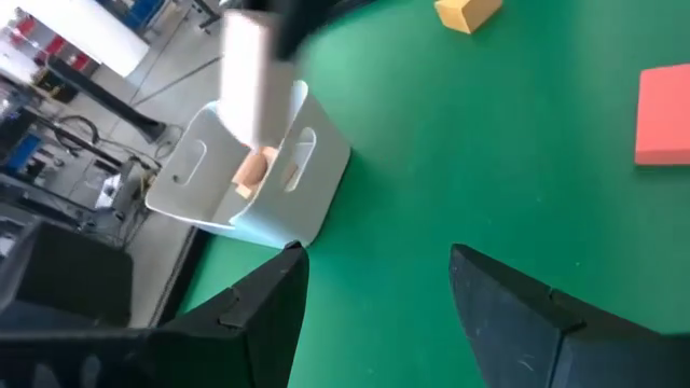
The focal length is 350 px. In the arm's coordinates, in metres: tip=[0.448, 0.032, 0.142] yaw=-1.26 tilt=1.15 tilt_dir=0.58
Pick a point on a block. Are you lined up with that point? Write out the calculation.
Block: pixel (662, 141)
Spot straight below the gripper: (487, 364)
Gap right in the picture ~ 0.123 m
Gap up in the picture ~ 0.085 m
Picture right, in the arm's axes = (cos(yaw), sin(yaw)) = (cos(-1.26), sin(-1.26)) = (0.306, -0.952)
Picture up, in the arm's axes = (-sin(yaw), cos(yaw)) = (0.952, 0.306)
Move = gap right * picture right + gap up * picture up = 0.123 * (0.306, -0.952) + 0.085 * (0.952, 0.306) = (0.119, -0.091) m
Target = tip + move = (0.448, 0.032) + (0.119, -0.091) = (0.567, -0.059) m
Distance to move = sqrt(0.119**2 + (-0.091)**2) = 0.150 m
Lined up (within 0.02 m)? 0.150 >= 0.02, so no
